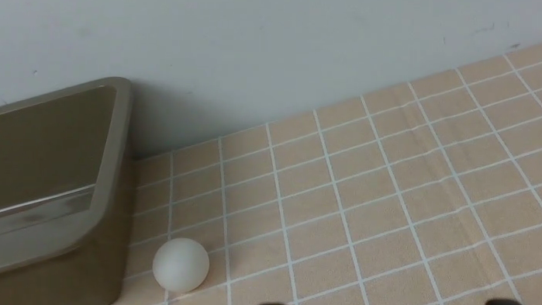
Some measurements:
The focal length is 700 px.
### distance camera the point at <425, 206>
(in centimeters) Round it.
roughly 53 cm

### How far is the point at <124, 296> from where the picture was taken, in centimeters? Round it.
roughly 56 cm

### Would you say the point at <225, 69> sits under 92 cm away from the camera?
yes

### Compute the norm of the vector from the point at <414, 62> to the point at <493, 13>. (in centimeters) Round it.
roughly 9 cm

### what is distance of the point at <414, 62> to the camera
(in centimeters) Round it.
roughly 68 cm

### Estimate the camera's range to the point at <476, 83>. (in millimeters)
roughly 643 mm

